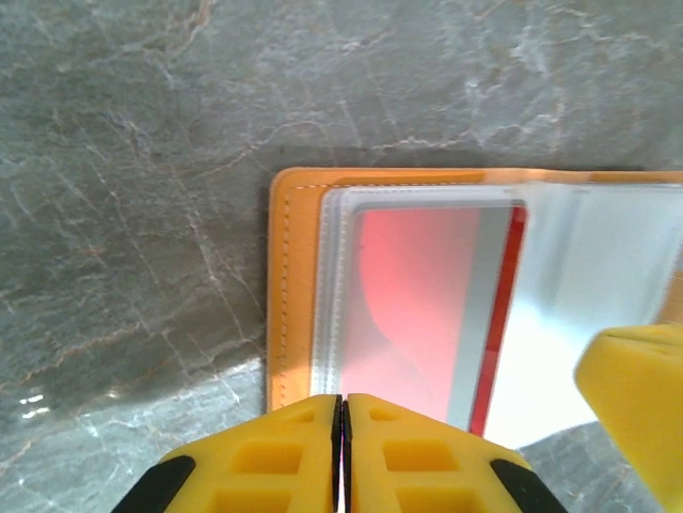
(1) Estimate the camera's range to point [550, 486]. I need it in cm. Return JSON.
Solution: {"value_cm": 19.4}
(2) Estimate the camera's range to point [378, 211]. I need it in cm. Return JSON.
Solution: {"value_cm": 10.0}
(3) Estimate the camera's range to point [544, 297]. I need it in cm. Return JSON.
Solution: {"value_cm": 13.5}
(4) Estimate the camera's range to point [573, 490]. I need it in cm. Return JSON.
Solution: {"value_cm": 20.5}
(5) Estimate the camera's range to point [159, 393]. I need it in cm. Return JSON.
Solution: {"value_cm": 9.7}
